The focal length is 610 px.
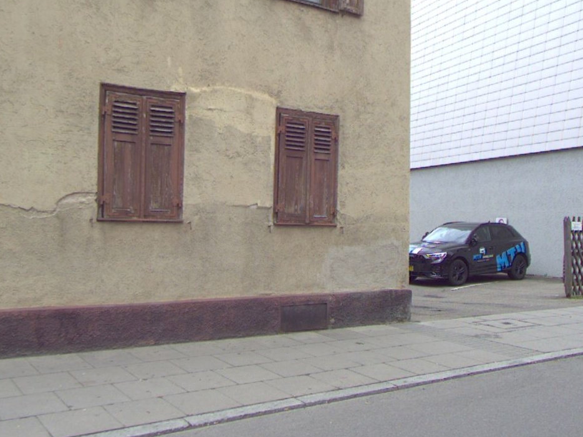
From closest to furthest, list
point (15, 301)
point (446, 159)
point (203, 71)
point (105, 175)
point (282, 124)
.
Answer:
point (15, 301), point (105, 175), point (203, 71), point (282, 124), point (446, 159)

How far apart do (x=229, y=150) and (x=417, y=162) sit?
60.3 ft

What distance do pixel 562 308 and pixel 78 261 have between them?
310 inches

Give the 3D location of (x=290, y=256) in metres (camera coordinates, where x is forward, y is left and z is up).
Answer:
(7.82, 0.03, -0.46)

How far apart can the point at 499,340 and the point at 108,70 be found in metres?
5.49

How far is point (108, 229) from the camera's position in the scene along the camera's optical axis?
6391mm

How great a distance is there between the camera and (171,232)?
6820mm

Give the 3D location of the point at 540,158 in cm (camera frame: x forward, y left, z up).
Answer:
(1906, -741, 172)

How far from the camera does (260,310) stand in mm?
7498

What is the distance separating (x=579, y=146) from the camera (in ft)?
58.4

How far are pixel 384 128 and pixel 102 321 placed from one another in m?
4.62

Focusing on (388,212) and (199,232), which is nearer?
(199,232)

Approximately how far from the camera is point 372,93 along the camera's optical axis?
859 cm

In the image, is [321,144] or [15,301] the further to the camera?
[321,144]

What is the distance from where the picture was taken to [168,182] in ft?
22.2

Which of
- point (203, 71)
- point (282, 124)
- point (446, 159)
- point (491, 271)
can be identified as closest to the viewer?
point (203, 71)

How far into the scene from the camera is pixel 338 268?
825cm

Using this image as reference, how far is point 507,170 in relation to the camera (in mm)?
20236

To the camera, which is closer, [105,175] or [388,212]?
[105,175]

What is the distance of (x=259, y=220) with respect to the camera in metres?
7.53

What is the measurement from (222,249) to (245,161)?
3.45ft

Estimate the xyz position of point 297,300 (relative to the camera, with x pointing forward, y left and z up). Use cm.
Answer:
(781, -6, -100)

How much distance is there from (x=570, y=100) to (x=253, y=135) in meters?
13.6
